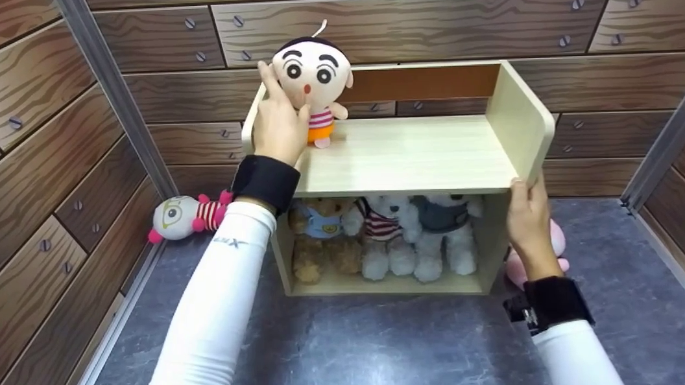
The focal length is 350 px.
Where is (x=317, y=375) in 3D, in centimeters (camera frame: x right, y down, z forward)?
(-4.3, 31.6, 62.1)

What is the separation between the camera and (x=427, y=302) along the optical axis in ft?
2.334

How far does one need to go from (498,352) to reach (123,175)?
0.853m

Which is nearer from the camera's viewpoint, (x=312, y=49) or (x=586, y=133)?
(x=312, y=49)

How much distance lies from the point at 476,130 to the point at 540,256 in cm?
24.9

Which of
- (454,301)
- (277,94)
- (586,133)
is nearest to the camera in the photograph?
(277,94)

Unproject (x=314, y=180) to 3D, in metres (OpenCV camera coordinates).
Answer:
(-0.043, -0.019, 0.545)

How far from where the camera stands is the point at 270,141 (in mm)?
426

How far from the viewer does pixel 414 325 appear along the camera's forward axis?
67.9 cm

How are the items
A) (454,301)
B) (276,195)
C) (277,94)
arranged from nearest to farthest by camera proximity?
(276,195) < (277,94) < (454,301)

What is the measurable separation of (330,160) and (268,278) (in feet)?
1.122

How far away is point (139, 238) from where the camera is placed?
860 mm

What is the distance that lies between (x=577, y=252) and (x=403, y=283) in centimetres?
39.0

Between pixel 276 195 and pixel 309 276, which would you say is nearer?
pixel 276 195

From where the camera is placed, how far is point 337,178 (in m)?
0.547

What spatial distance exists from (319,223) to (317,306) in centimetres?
16.5

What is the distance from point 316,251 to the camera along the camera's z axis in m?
0.741

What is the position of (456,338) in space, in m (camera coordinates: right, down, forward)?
(0.206, 0.266, 0.659)

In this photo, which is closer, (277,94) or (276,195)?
(276,195)

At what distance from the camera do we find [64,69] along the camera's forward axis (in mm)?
629

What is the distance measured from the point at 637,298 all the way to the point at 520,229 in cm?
41.6

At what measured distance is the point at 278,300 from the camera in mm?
726

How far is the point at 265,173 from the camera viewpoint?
392 mm
